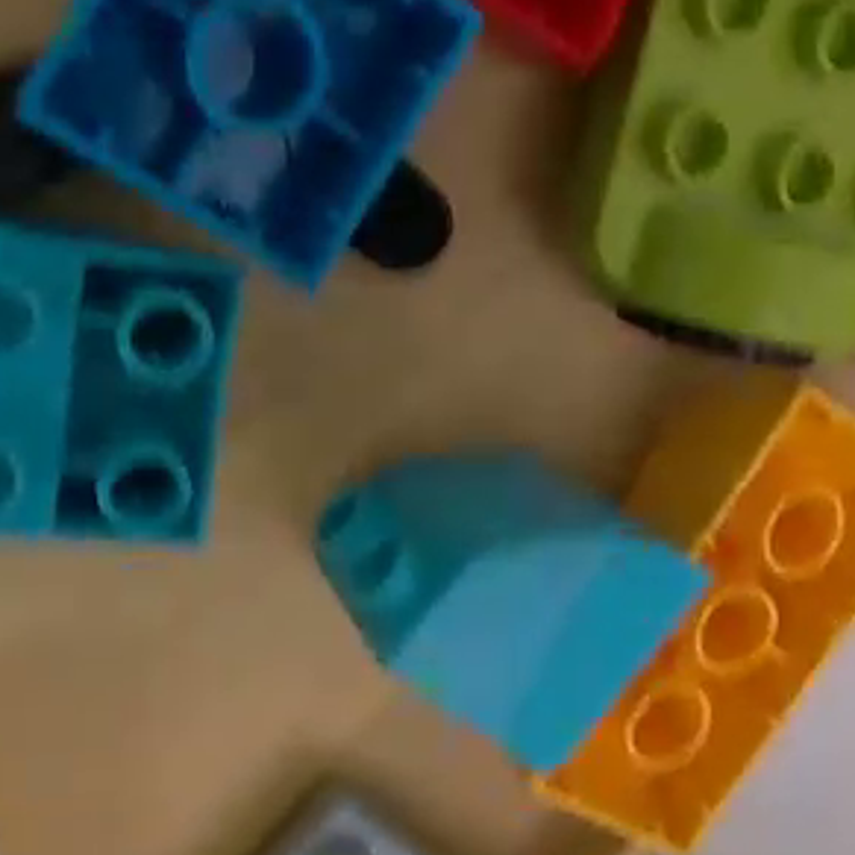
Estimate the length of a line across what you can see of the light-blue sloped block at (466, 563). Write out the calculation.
Real span ≈ 4.3 cm
Opposite edges: (357, 485), (629, 679)
Span in the image = sqrt((629 - 357)^2 + (679 - 485)^2) = 334 px
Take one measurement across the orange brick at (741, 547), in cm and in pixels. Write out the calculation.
Real span ≈ 6.6 cm
Opposite edges: (559, 807), (842, 406)
Span in the image = sqrt((842 - 559)^2 + (807 - 406)^2) = 491 px
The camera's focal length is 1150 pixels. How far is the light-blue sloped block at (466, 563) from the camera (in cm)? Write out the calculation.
Depth = focal length * real span / span in the image = 1150 * 4.3 / 334 = 14.8 cm
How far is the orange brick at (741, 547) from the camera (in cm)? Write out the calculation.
Depth = focal length * real span / span in the image = 1150 * 6.6 / 491 = 15.5 cm
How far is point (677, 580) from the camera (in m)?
0.141
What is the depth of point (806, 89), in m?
0.137
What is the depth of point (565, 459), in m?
0.169
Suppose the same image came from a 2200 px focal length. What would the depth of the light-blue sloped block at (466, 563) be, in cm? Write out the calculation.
Depth = focal length * real span / span in the image = 2200 * 4.3 / 334 = 28.3 cm
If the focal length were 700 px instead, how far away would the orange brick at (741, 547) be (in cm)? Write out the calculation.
Depth = focal length * real span / span in the image = 700 * 6.6 / 491 = 9.4 cm
